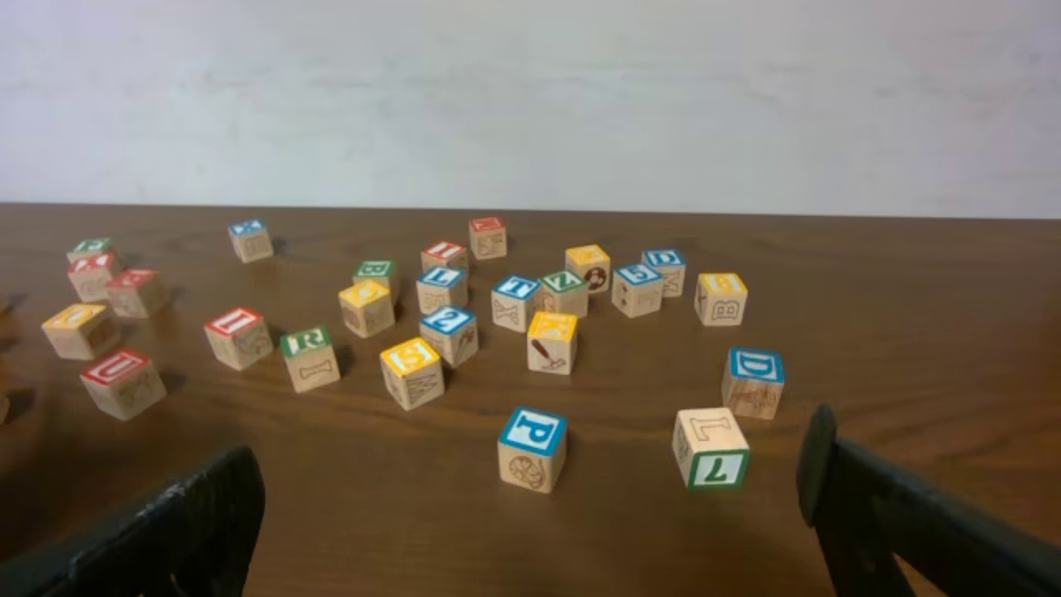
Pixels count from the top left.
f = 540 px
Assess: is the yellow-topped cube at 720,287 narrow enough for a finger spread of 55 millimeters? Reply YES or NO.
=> YES
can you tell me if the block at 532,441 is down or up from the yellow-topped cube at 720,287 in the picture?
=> down
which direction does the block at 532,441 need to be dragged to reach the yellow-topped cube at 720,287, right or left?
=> right
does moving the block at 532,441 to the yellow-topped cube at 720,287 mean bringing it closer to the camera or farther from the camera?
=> farther
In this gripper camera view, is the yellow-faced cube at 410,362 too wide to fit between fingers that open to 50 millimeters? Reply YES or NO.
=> NO
